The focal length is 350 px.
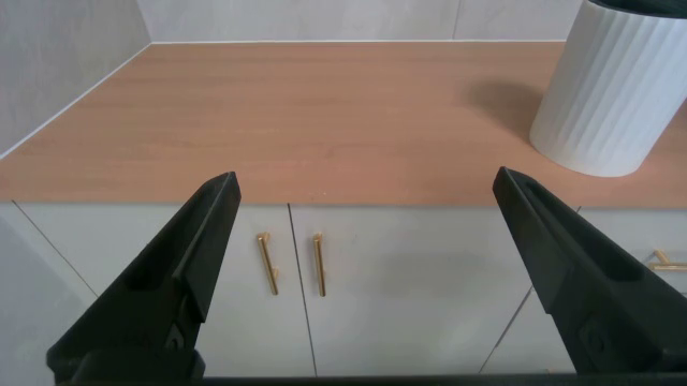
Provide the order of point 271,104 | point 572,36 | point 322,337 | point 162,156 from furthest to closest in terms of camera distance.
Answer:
point 322,337
point 271,104
point 162,156
point 572,36

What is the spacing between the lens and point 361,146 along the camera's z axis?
53.3 cm

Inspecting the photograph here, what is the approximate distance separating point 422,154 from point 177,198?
1.117ft

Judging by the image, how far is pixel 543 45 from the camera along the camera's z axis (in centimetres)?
86.8

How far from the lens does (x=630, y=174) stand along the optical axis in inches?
18.72

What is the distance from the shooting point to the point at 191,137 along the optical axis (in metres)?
0.56

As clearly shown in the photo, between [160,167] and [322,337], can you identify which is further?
[322,337]

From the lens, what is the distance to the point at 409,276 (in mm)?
590

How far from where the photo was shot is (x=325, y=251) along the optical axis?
21.53 inches

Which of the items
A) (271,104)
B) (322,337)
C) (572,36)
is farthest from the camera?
(322,337)

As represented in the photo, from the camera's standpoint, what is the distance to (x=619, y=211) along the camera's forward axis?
0.47m

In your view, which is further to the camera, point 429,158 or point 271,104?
point 271,104

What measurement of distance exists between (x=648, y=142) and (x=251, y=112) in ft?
1.91

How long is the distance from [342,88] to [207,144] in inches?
11.27

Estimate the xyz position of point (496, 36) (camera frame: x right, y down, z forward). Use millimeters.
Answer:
(397, -405, 883)

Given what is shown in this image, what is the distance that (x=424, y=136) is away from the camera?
0.55 m

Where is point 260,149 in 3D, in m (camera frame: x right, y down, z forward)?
(-0.120, -0.072, 0.532)

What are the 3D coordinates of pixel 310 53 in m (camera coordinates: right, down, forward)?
(-0.069, -0.345, 0.841)

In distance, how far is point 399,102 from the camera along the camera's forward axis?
641 millimetres

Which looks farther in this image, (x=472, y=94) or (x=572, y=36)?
(x=472, y=94)

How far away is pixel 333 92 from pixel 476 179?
331mm

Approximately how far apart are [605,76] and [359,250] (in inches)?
15.04

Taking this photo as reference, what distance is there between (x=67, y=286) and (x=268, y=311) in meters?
0.38
